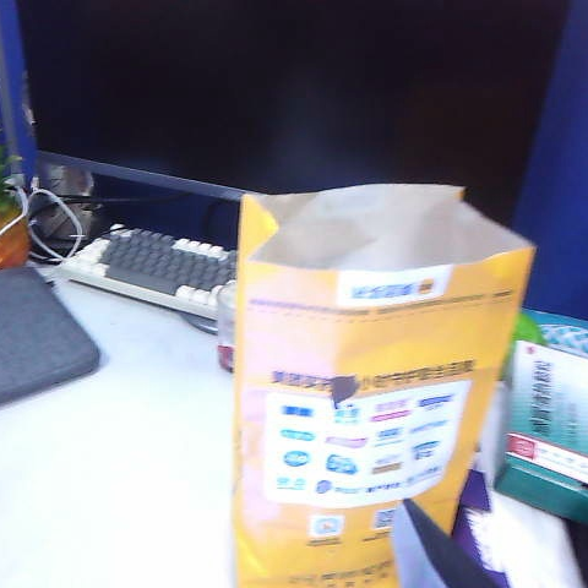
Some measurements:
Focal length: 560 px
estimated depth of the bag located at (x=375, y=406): 0.312m
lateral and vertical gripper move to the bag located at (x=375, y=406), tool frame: 0.084m right; 0.135m down
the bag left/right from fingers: 0.084m right
